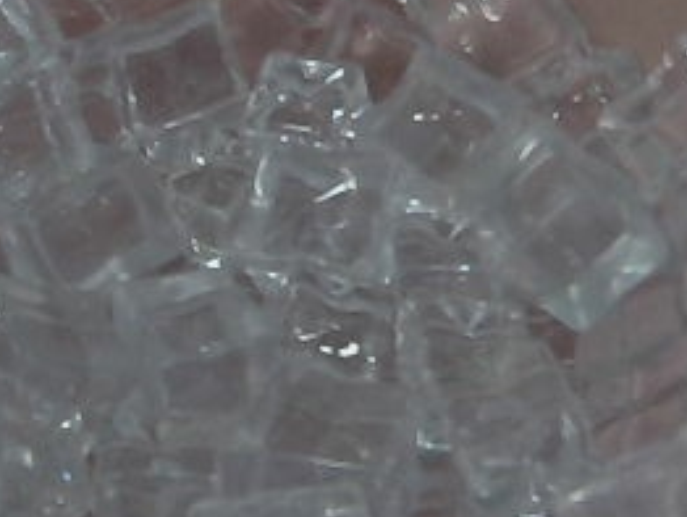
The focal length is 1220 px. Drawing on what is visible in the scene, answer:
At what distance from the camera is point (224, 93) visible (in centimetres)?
22.3

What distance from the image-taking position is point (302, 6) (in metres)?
0.23

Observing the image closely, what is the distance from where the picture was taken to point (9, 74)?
20.5cm

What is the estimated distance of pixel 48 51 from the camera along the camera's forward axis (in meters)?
0.21

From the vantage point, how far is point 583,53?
0.723 ft

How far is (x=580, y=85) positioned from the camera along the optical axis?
21.7 centimetres

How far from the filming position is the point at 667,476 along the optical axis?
0.470 ft

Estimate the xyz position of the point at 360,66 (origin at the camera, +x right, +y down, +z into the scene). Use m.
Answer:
(0.003, -0.036, 0.228)

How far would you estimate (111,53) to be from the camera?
21.5 centimetres

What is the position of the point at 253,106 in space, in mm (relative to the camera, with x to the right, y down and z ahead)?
(-16, -28, 219)

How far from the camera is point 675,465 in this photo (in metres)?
0.14
